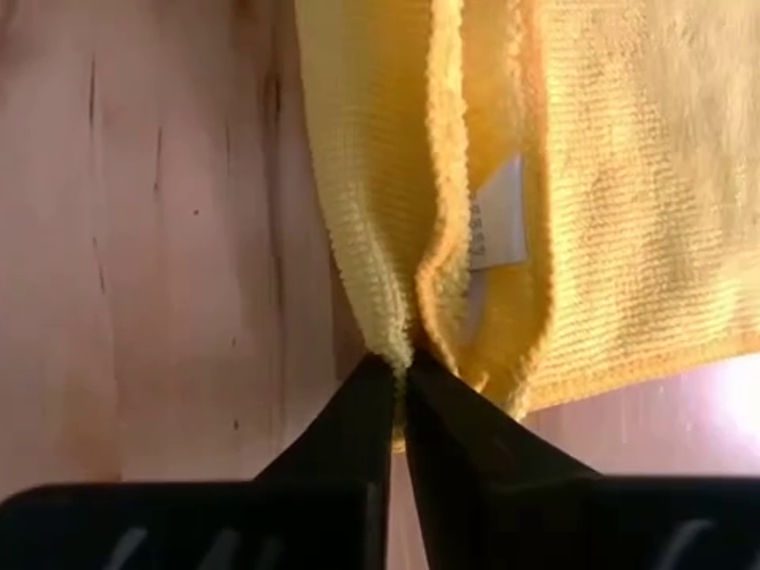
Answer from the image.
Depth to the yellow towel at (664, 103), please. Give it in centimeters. 11.3 centimeters from the camera.
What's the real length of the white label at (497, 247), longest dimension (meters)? Estimated 0.020 meters.
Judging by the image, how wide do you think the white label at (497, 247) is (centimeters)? My estimate is 1.1 centimeters.
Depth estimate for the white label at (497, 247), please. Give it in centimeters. I'd say 10.8 centimeters.
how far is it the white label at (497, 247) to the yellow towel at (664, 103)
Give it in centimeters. Around 5.1 centimeters.
